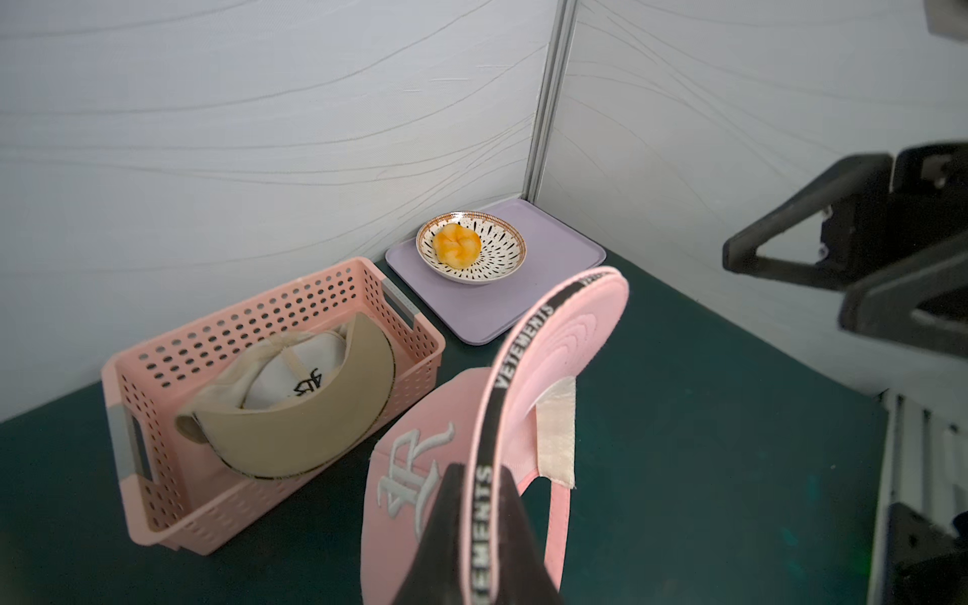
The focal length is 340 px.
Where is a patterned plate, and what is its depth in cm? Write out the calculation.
Location: (499, 261)
Edge pixels: (417, 247), (526, 247)
Apparent size = 526 - 417 = 109 px
Actual size ≈ 20.3 cm
Depth = focal length · actual size / apparent size = 340 · 20.3 / 109 = 63.3 cm
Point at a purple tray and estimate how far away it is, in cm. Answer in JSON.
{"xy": [479, 311], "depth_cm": 55.5}
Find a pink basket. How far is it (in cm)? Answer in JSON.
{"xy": [179, 473], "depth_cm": 34.6}
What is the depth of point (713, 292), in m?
0.662
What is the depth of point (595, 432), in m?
0.432
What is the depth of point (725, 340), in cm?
56.9
